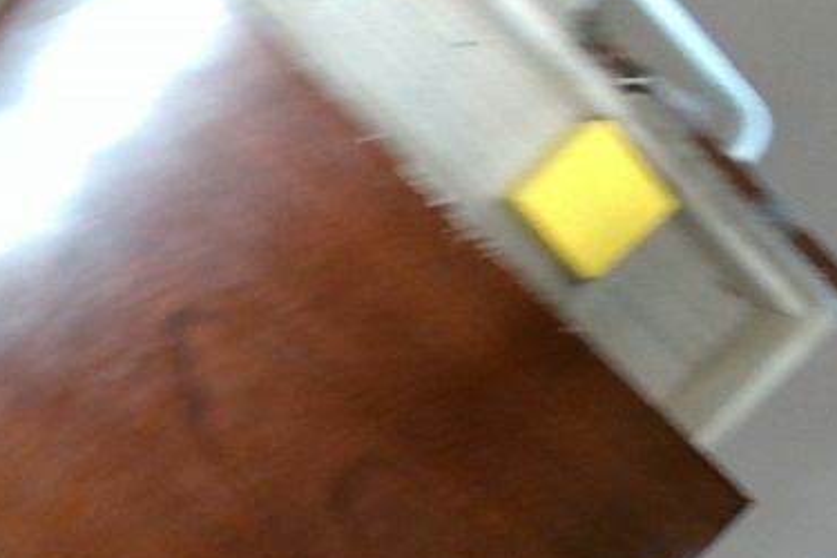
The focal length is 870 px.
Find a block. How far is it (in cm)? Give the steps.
Pixel: (590, 197)
Edges: (549, 150), (634, 247)
Span in pixels = √((634 − 549)² + (247 − 150)²) = 129 px
True span ≈ 5.8 cm
Depth = focal length × true span / span in pixels = 870 × 5.8 / 129 = 39.1 cm
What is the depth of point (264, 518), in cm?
34.4
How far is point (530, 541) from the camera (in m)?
0.355
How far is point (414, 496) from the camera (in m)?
0.346
